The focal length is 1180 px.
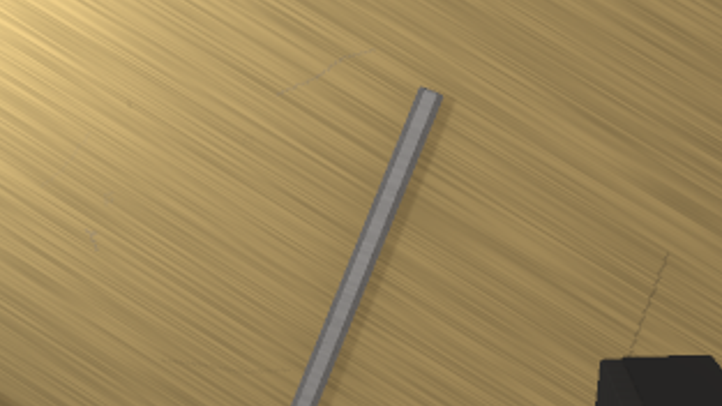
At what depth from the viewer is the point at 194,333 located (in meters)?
0.182

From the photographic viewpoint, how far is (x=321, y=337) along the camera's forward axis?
0.581 feet

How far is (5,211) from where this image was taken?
18.4cm

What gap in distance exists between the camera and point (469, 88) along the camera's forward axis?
174mm

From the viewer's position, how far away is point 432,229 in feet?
0.578

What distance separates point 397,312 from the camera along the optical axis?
17.8 cm

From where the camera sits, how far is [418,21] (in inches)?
6.83

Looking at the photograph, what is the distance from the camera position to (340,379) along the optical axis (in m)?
0.180

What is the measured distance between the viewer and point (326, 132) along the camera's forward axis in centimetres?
17.7
